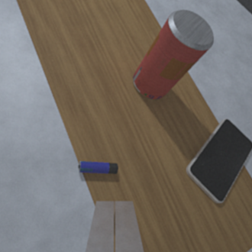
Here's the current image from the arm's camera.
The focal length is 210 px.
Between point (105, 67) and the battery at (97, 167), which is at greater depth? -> point (105, 67)
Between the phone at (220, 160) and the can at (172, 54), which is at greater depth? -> the phone
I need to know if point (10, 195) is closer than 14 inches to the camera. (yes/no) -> yes
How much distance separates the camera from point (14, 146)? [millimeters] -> approx. 249 millimeters
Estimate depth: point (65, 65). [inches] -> approx. 13 inches
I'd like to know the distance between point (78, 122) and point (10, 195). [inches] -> approx. 5 inches
